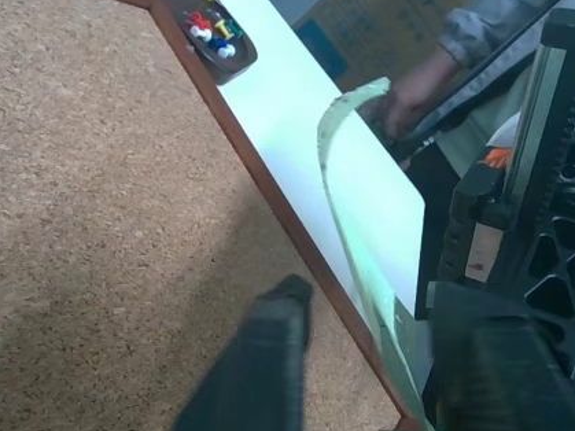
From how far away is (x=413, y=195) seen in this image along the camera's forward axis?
0.702 metres

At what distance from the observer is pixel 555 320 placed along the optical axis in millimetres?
113

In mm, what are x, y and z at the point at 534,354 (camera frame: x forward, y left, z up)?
(68, -33, -18)

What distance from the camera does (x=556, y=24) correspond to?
0.107 m

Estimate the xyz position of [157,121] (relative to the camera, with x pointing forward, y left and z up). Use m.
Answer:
(0.251, 0.058, 0.042)

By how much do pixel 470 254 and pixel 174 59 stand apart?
0.720 feet

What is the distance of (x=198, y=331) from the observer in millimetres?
193

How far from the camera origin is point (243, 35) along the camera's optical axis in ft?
1.322

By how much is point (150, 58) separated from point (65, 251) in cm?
14.1

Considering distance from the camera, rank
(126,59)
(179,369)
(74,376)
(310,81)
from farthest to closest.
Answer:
(310,81) > (126,59) > (179,369) > (74,376)

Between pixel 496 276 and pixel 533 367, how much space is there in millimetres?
63

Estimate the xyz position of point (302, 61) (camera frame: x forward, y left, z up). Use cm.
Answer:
(56.7, -1.6, 15.8)

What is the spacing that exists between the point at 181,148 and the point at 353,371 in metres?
0.134

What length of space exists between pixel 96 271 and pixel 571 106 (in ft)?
0.465

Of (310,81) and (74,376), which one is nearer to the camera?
(74,376)

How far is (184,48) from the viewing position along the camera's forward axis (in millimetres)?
311

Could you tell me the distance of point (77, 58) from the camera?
232mm

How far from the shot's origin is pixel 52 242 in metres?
0.168

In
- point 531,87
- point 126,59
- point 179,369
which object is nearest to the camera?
point 531,87

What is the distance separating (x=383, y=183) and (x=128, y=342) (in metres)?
0.416

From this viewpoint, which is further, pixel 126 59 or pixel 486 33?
pixel 486 33

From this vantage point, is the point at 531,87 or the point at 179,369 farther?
the point at 179,369

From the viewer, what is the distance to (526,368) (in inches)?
2.58
